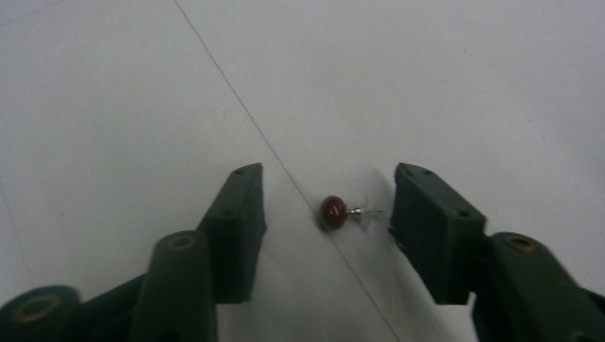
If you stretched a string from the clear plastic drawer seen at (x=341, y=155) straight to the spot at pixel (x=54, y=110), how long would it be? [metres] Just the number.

Not visible.

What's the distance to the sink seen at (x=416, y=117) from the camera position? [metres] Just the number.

Can't see any sink.

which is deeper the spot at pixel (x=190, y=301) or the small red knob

small red knob

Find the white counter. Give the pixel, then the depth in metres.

(x=444, y=86), 0.126 meters

